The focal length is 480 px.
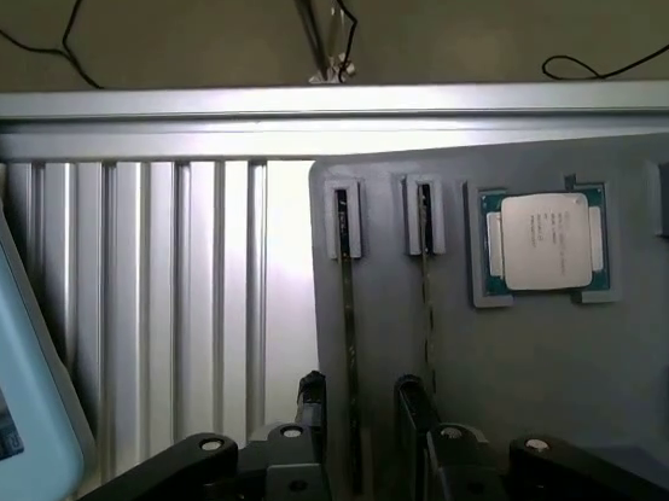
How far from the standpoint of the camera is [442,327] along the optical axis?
225mm

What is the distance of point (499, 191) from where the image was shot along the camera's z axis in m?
0.21

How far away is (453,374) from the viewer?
0.738 feet

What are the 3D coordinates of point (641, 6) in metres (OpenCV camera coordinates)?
(0.680, -0.541, 1.065)

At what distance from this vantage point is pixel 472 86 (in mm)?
233

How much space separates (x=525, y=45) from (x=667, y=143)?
0.99 meters

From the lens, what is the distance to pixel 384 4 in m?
1.09

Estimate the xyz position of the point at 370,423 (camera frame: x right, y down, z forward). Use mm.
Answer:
(17, 82, 225)

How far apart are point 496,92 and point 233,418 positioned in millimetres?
210

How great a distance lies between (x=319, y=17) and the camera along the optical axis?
1.731 ft

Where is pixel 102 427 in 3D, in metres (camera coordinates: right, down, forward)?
(-0.123, 0.094, 0.246)

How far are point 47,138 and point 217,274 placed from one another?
118mm

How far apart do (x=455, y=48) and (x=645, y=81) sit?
0.95 metres

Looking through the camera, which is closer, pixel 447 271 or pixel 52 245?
pixel 447 271

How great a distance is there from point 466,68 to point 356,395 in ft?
3.37

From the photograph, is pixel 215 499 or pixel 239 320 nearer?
pixel 215 499

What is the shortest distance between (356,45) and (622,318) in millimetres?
1012

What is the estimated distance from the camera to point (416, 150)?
0.748ft

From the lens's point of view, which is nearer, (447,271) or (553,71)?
(447,271)

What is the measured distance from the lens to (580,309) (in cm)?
22.1

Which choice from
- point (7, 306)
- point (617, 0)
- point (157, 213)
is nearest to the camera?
point (7, 306)

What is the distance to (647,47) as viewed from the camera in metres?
1.06

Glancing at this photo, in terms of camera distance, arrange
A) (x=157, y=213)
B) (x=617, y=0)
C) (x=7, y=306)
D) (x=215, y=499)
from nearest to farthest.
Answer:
1. (x=215, y=499)
2. (x=7, y=306)
3. (x=157, y=213)
4. (x=617, y=0)
